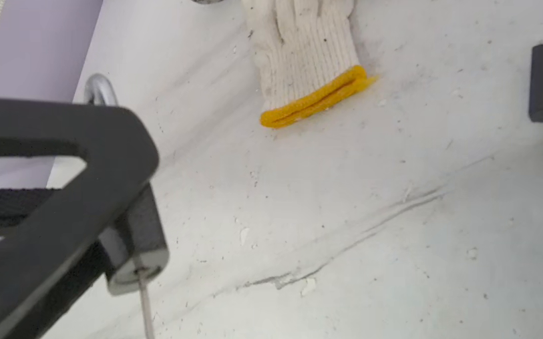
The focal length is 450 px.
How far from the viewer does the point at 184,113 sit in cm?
36.9

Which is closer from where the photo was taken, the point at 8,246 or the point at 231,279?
the point at 8,246

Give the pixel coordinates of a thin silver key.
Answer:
(149,329)

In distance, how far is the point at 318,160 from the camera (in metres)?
0.270

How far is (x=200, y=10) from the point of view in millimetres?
403

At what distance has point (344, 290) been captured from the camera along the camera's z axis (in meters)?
0.235

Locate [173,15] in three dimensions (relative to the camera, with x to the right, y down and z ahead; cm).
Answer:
(-9.9, -14.3, 43.3)

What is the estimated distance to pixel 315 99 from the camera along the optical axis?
0.272m

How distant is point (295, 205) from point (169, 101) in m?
0.174

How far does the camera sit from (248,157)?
0.305 meters

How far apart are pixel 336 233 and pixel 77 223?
184 mm

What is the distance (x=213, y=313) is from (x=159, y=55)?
251 mm

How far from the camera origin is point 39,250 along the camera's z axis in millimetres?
70

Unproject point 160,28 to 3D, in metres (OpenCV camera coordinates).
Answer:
(-0.114, -0.135, 0.443)

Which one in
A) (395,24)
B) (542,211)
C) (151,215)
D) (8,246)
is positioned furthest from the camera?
(395,24)

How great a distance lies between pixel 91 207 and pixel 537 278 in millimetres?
173

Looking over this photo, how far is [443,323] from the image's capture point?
206 mm

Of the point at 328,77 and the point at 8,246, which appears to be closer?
the point at 8,246
